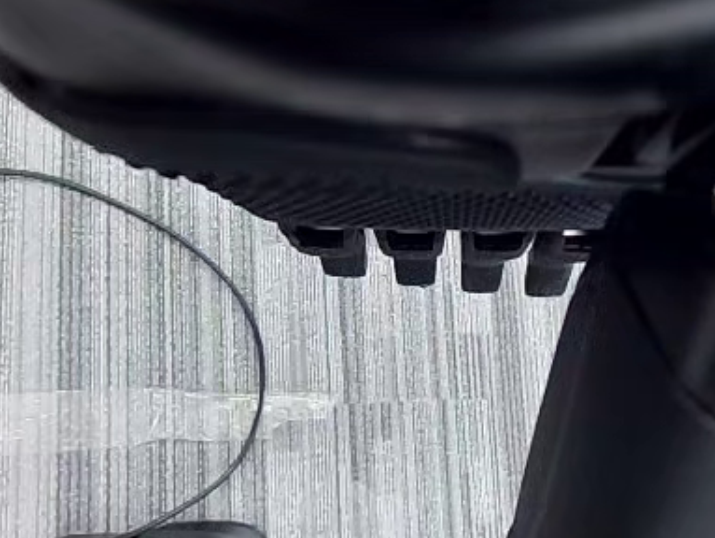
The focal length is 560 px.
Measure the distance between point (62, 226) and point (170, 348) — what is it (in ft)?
0.533

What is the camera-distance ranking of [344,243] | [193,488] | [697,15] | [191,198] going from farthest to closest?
[191,198]
[193,488]
[344,243]
[697,15]

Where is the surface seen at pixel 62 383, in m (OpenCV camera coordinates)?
(-0.292, 0.119, 0.605)

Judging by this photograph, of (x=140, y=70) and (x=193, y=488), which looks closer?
(x=140, y=70)

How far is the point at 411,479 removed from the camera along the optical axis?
2.052 ft

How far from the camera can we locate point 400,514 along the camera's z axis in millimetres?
614

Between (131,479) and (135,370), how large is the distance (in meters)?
0.111

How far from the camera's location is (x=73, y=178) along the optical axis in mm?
659

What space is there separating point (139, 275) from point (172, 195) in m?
0.096

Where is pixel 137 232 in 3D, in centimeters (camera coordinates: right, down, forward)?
(-23.0, -3.5, 65.4)

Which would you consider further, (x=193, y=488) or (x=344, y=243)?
(x=193, y=488)

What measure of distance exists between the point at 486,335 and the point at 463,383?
69 millimetres

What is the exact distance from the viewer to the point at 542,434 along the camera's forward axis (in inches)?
2.45

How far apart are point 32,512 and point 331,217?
631 millimetres

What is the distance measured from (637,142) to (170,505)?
63.4 cm

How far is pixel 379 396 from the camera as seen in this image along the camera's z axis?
645 mm

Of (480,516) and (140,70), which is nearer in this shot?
(140,70)

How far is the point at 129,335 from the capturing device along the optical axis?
62.5cm

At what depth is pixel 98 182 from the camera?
2.172 ft

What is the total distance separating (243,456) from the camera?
608 mm

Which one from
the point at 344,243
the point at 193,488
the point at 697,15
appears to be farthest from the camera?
the point at 193,488

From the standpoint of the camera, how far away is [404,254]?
110mm

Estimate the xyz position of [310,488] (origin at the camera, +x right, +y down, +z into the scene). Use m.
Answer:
(-0.053, 0.243, 0.608)
